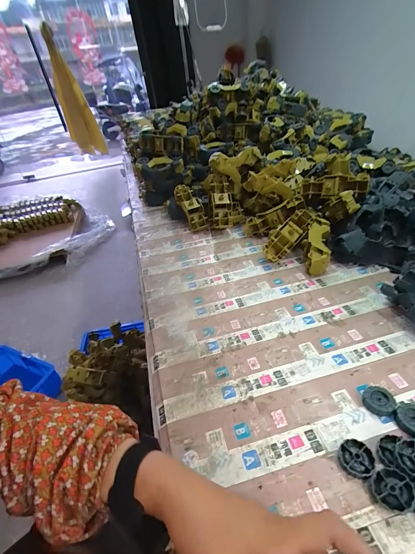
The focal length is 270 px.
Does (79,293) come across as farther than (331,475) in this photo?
Yes

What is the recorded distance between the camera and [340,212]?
68.4 centimetres

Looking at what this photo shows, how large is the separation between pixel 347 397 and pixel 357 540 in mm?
212

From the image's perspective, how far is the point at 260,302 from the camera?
0.578m

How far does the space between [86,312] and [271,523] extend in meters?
1.928

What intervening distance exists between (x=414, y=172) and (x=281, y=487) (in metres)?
1.085

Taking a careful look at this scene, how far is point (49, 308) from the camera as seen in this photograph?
1.987 metres

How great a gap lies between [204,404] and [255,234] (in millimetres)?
531

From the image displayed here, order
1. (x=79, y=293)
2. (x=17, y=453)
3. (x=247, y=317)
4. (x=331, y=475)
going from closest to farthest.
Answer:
(x=17, y=453) < (x=331, y=475) < (x=247, y=317) < (x=79, y=293)

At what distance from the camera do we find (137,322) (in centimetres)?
135.9

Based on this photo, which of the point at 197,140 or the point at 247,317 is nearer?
the point at 247,317

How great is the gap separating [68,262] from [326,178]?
6.721 ft

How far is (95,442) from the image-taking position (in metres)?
0.259

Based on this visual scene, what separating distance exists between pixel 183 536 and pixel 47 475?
13.8 centimetres

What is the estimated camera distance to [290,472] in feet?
1.083

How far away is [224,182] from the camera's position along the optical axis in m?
0.843

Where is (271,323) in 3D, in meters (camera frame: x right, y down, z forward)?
(0.124, 0.088, 0.527)

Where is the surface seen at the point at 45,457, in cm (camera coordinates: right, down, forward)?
(-15.2, 17.0, 25.9)

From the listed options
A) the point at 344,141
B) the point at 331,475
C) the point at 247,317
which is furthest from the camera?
the point at 344,141

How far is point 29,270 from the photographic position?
2211mm

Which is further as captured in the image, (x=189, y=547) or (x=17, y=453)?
(x=17, y=453)

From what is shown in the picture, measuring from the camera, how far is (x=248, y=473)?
334 millimetres

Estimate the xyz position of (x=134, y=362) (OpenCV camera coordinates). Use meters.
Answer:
(-0.285, 0.333, 1.077)
